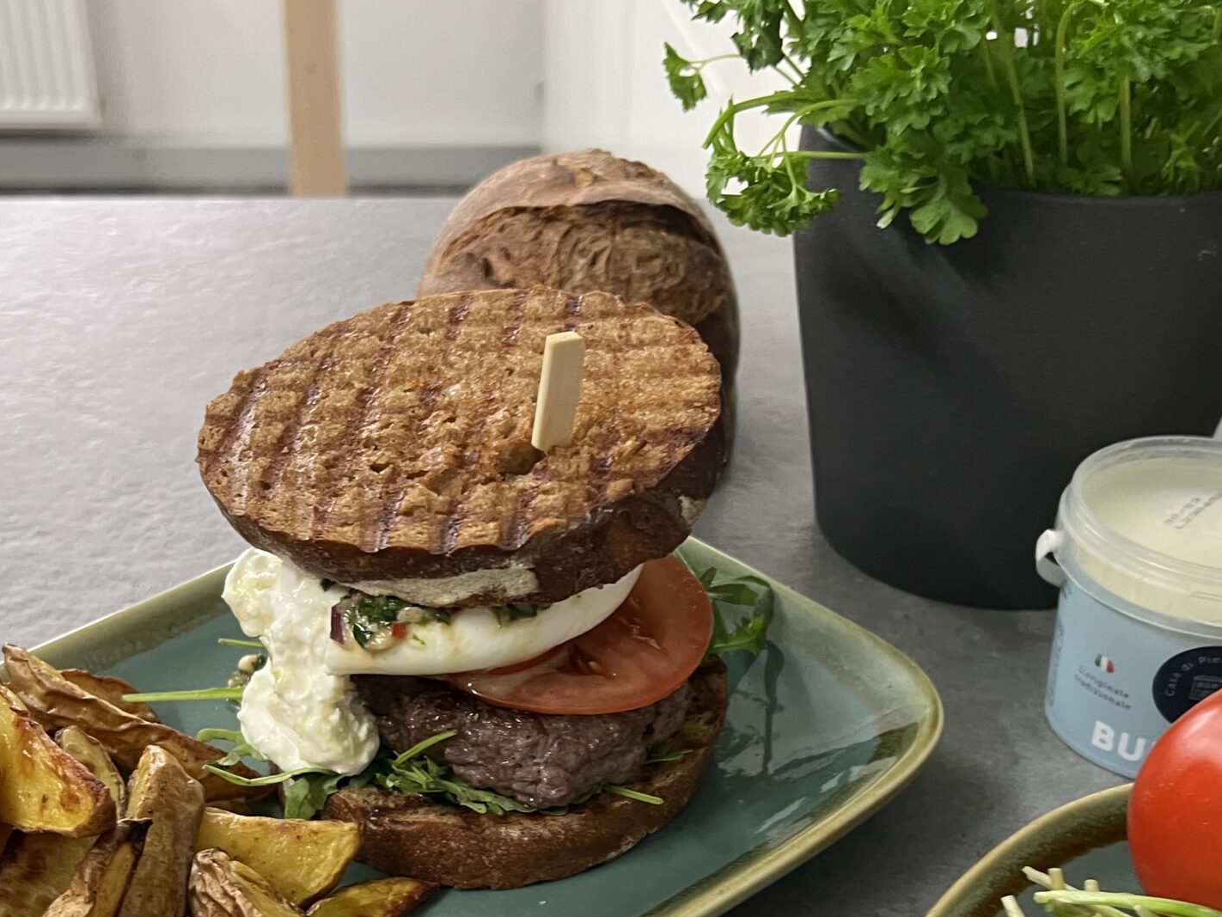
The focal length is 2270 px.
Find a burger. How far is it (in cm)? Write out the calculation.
Pixel: (474, 579)
Opposite edges: (443, 293), (514, 887)
Size in pixels = √((514 − 443)² + (887 − 293)²) = 598 px
Actual size ≈ 13.3 cm
Distance = focal length × actual size / size in pixels = 2270 × 13.3 / 598 = 50.5 cm
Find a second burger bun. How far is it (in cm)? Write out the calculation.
Pixel: (461, 451)
Opposite edges: (201, 465), (711, 434)
Size in pixels = √((711 − 201)² + (465 − 434)²) = 511 px
Actual size ≈ 11.1 cm
Distance = focal length × actual size / size in pixels = 2270 × 11.1 / 511 = 49.3 cm
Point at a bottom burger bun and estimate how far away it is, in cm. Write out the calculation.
Pixel: (544, 830)
Opposite edges: (359, 856), (711, 760)
Size in pixels = √((711 − 359)² + (856 − 760)²) = 365 px
Actual size ≈ 8.2 cm
Distance = focal length × actual size / size in pixels = 2270 × 8.2 / 365 = 51.0 cm
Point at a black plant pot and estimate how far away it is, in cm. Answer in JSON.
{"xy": [1017, 361], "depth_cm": 57.5}
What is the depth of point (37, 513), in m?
0.67
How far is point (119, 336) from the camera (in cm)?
77.6
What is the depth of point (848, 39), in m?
0.51
